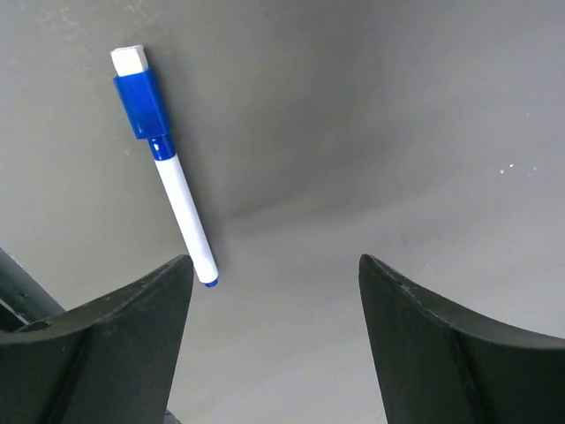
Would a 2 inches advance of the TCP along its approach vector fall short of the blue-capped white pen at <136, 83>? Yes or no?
No.
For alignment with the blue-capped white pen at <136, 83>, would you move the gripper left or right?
Left.
